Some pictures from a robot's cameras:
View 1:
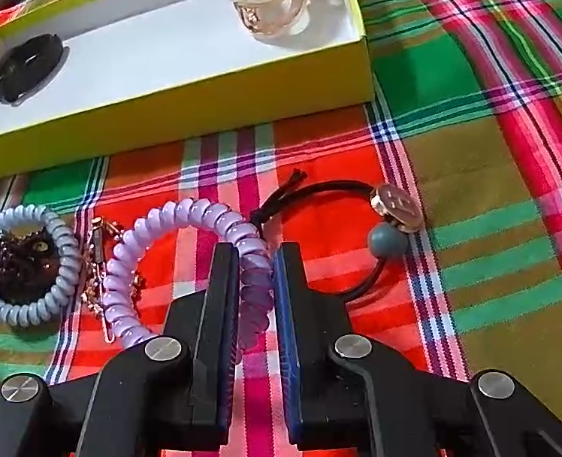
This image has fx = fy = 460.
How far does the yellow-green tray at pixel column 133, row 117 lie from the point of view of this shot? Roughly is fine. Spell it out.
twenty centimetres
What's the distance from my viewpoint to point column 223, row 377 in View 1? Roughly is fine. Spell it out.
eight centimetres
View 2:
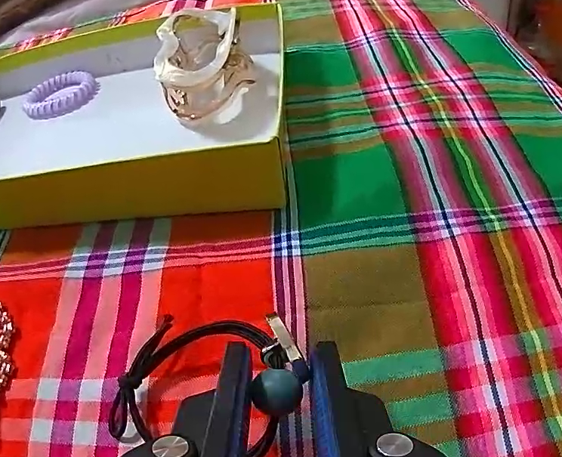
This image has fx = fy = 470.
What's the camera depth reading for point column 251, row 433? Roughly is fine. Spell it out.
thirteen centimetres
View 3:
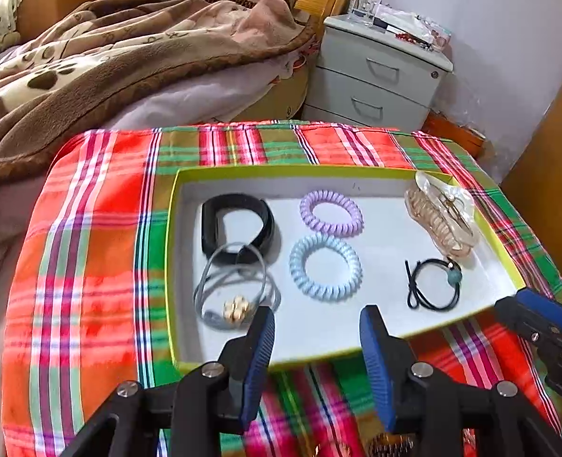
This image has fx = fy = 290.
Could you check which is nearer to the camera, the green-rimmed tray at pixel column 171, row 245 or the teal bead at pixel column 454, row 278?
the green-rimmed tray
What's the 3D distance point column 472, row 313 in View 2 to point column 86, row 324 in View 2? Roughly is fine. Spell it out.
fourteen centimetres
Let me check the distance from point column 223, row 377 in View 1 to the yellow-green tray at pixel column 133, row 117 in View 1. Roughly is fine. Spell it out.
fifteen centimetres
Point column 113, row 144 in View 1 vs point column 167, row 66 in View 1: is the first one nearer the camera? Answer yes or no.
yes
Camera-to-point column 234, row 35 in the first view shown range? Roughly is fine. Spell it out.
twenty-five centimetres
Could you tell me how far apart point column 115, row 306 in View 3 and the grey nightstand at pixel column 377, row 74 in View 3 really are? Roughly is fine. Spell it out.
eighty-seven centimetres
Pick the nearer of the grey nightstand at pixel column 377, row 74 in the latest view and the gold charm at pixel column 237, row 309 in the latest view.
the gold charm
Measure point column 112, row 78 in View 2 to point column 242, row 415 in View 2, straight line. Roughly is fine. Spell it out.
twenty-six centimetres
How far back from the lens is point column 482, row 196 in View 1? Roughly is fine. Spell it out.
sixteen centimetres
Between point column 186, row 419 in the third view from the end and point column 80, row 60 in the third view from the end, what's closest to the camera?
point column 186, row 419 in the third view from the end
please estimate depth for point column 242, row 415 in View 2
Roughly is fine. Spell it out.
nine centimetres
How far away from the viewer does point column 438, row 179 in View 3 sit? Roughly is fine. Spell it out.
twenty-six centimetres
